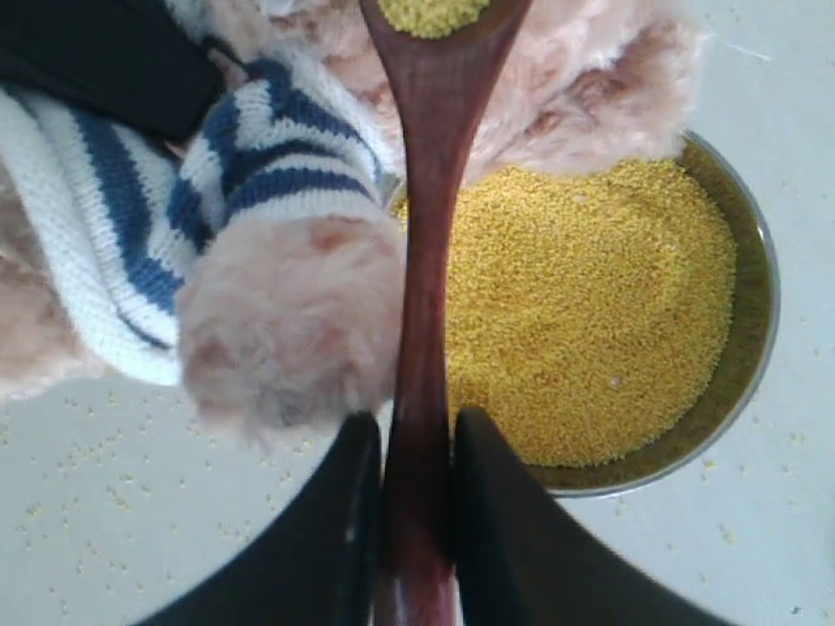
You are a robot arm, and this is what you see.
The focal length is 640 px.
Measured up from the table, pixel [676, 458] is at 6.3 centimeters.
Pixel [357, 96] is 13.5 centimeters above the table.
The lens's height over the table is 28.8 centimeters.
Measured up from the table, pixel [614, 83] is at 12.6 centimeters.
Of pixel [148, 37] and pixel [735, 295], pixel [148, 37] is higher.
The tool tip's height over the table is 16.6 centimeters.
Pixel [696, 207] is 4.9 centimeters above the table.
